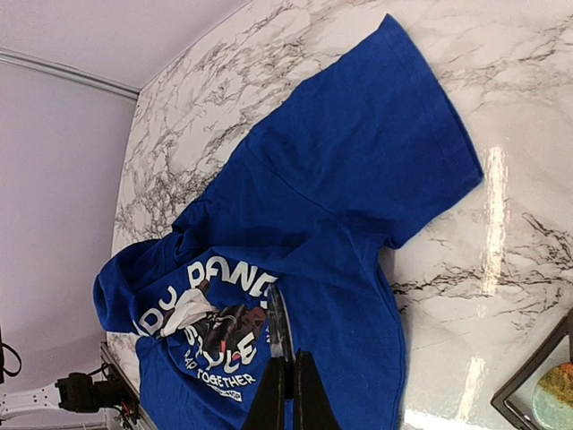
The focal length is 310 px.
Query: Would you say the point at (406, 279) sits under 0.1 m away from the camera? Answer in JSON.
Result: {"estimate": false}
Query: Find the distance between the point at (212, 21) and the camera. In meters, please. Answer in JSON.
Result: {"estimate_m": 0.494}
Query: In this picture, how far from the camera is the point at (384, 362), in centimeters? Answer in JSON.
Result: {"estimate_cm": 19.3}
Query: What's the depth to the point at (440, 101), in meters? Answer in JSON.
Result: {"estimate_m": 0.187}
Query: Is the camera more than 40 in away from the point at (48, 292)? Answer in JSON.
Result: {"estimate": false}
